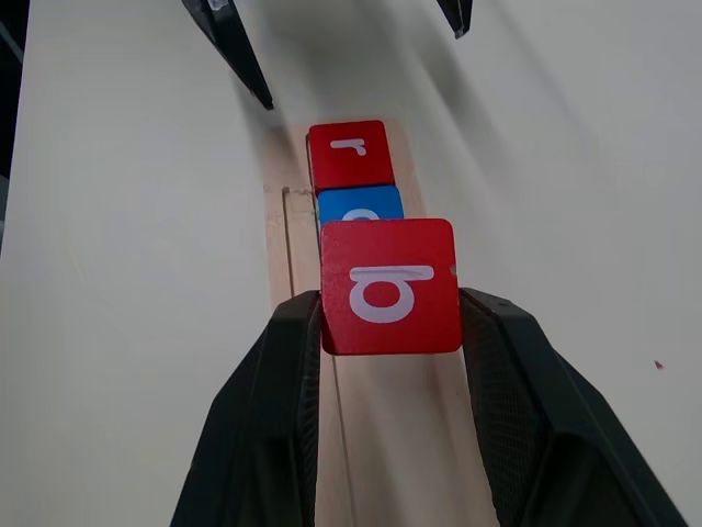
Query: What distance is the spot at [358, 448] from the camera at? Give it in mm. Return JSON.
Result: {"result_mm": 135}
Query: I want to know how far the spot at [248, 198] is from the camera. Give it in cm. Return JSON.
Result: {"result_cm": 17.6}
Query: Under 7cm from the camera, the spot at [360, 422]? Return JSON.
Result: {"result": false}
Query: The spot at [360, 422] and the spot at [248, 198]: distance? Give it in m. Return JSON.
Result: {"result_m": 0.097}
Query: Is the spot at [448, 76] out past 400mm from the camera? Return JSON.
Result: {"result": false}
